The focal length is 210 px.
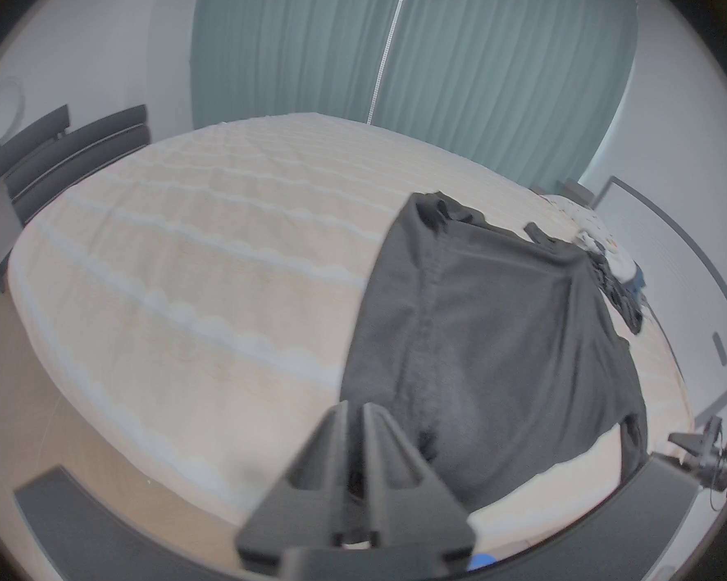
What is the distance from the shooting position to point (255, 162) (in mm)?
296

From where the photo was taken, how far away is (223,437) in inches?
3.04

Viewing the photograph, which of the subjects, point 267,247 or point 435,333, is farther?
point 267,247

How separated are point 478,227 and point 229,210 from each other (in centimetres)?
32.1

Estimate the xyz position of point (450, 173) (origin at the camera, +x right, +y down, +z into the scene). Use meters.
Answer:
(0.258, -0.347, 0.559)

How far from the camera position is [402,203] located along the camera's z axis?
0.296 metres

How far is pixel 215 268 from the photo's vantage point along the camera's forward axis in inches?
5.57

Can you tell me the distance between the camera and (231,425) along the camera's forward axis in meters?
0.082

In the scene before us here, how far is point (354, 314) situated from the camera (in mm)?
145

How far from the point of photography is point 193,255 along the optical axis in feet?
0.472

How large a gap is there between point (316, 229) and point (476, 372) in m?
0.185

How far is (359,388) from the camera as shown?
0.326 feet

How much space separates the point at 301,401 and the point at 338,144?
0.565 metres

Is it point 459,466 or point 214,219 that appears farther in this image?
point 214,219

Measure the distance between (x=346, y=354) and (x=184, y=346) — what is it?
0.099 meters

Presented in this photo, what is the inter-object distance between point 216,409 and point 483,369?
0.169 metres

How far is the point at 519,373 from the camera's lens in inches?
5.46

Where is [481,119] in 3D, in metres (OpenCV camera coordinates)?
(0.807, -1.167, 1.103)

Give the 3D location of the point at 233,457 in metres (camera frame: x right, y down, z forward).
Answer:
(-0.062, 0.079, 0.073)

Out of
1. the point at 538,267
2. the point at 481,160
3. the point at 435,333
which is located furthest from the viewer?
the point at 481,160

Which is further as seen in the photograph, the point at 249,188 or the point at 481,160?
the point at 481,160

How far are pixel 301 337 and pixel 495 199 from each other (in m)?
0.630

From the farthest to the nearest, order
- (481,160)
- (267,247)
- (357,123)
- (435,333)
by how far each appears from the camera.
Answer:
(481,160)
(357,123)
(267,247)
(435,333)
